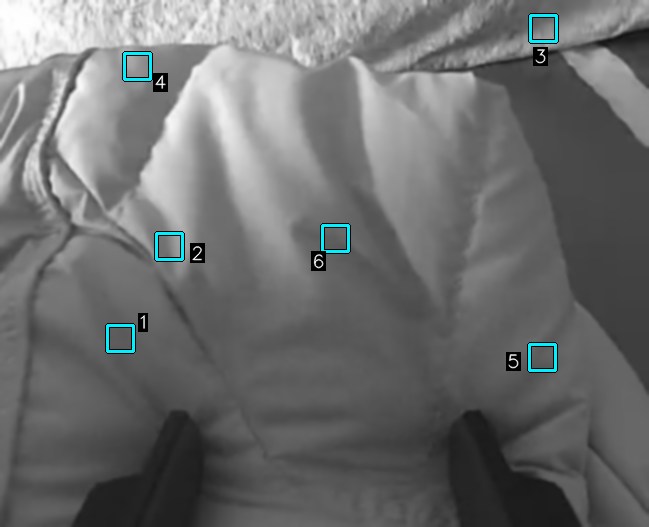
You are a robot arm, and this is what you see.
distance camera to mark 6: 117 mm
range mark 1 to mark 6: 50 mm
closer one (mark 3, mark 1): mark 1
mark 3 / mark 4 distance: 230 mm
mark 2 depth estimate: 128 mm
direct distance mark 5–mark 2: 81 mm
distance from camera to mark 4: 151 mm
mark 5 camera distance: 113 mm
